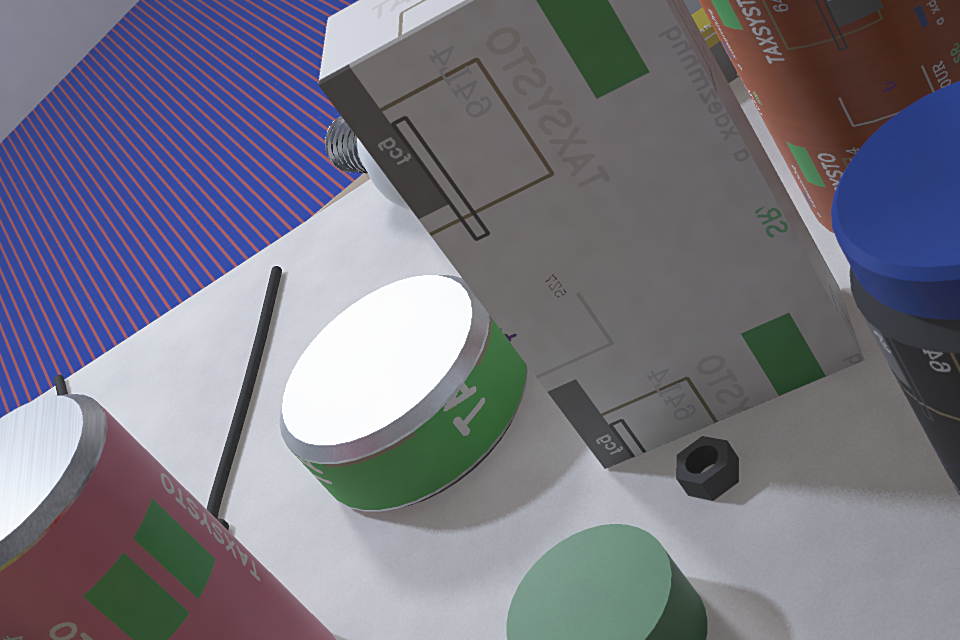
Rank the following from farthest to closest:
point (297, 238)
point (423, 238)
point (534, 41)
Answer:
1. point (297, 238)
2. point (423, 238)
3. point (534, 41)

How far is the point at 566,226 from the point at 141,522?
138 millimetres

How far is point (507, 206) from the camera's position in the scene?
390 millimetres

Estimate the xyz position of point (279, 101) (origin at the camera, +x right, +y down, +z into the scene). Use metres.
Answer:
(-0.378, -0.411, 2.745)

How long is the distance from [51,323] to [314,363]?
2184 millimetres

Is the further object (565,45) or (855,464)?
(855,464)

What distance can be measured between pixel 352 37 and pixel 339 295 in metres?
0.25

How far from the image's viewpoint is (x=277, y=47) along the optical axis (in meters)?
2.95

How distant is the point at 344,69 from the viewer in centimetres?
36.4

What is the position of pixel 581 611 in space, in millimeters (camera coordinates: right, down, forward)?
(27, 77, 385)

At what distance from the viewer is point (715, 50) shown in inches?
22.04

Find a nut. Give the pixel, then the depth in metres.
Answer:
(701, 460), 0.428 metres

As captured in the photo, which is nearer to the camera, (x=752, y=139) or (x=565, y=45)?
(x=565, y=45)

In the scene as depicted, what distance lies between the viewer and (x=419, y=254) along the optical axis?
60.3 centimetres

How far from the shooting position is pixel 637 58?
14.28 inches

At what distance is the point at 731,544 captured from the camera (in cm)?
40.4

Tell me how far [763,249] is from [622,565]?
9.4 cm

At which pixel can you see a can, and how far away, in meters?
[402, 394], 0.475 meters

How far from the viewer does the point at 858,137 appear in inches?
16.46
